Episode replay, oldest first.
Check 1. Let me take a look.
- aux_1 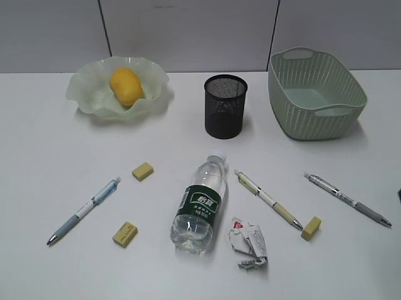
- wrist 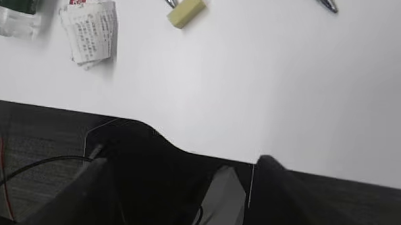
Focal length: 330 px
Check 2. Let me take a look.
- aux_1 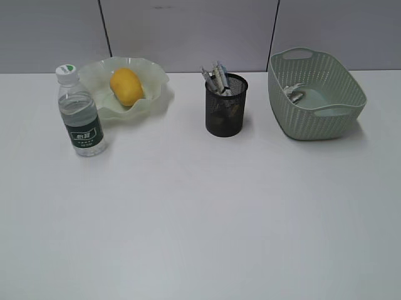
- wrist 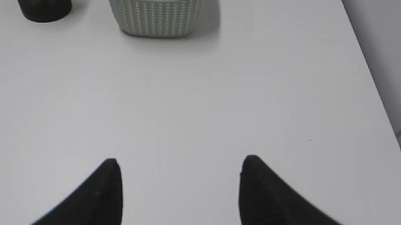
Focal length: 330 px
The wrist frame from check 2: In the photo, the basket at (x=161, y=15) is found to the left of the gripper.
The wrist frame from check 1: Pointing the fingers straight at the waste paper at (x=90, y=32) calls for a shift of 8 cm to the left and 2 cm up.
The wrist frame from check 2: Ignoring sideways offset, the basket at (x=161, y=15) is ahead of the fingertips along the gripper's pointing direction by 38 cm.
